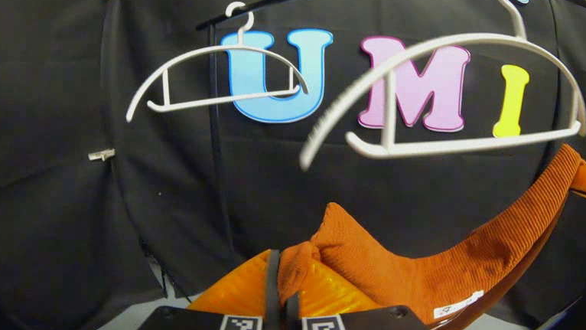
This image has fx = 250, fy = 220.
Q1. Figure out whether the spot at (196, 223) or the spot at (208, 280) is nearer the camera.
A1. the spot at (196, 223)

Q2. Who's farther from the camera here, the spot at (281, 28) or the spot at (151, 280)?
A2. the spot at (151, 280)

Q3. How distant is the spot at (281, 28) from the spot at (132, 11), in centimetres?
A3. 59 centimeters

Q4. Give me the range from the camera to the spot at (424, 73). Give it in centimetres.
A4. 59 centimeters

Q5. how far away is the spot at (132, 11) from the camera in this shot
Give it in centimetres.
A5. 58 centimeters

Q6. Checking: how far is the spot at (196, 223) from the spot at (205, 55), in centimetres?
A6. 73 centimeters

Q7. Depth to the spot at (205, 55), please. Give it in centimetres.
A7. 66 centimeters

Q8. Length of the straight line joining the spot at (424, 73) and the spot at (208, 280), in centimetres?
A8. 138 centimeters

